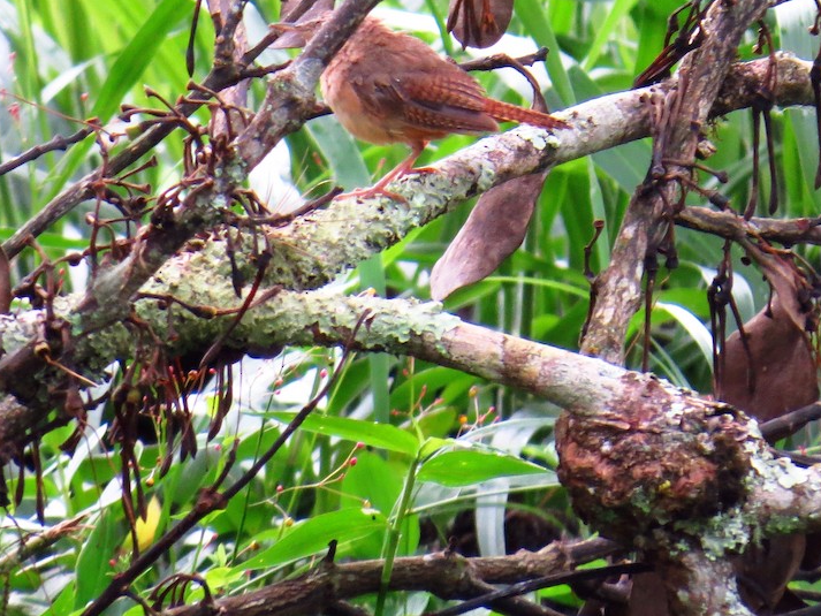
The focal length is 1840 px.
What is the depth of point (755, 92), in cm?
66.3
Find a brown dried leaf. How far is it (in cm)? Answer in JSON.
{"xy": [772, 348], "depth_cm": 63.1}
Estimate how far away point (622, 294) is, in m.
0.60
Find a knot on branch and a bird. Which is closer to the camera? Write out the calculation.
Knot on branch: pixel (654, 461), depth ≈ 54.6 cm
Bird: pixel (409, 96), depth ≈ 76.2 cm
Compare the depths: 54.6 < 76.2
Answer: knot on branch
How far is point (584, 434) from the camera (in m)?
0.56
